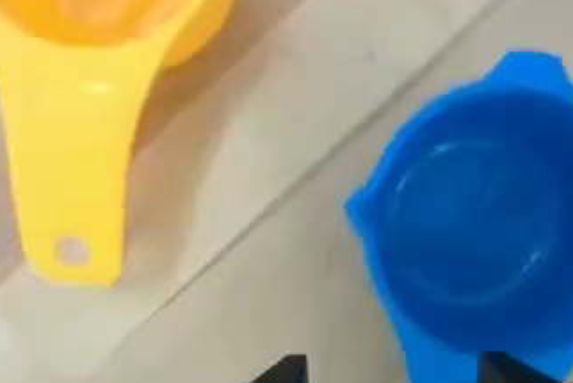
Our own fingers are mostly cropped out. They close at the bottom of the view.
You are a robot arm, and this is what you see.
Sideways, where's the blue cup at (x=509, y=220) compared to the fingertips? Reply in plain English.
5.0cm right.

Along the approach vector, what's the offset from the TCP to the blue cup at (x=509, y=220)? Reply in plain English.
About 10.3cm, forward only.

